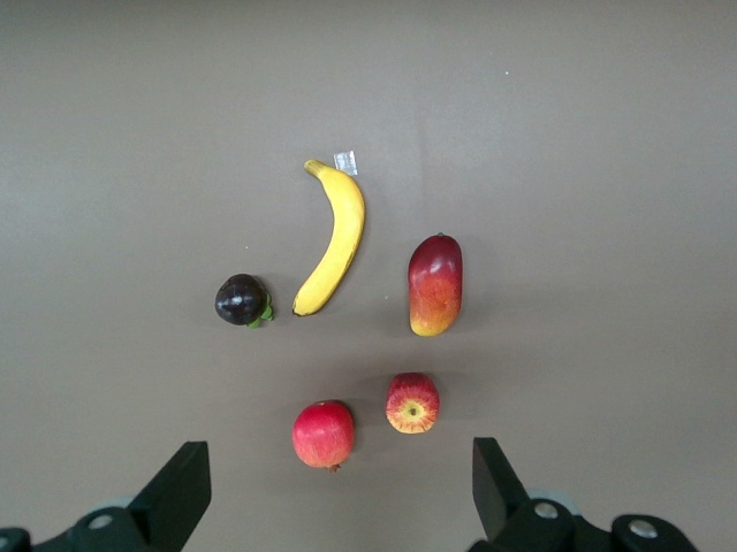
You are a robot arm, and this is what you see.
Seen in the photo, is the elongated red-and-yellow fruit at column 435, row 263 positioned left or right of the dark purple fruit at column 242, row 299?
right
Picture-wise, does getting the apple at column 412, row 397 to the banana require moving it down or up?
up
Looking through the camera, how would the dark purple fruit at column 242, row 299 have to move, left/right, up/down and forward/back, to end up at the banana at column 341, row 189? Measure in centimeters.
right by 11.7 / up by 12.9 / back by 0.6
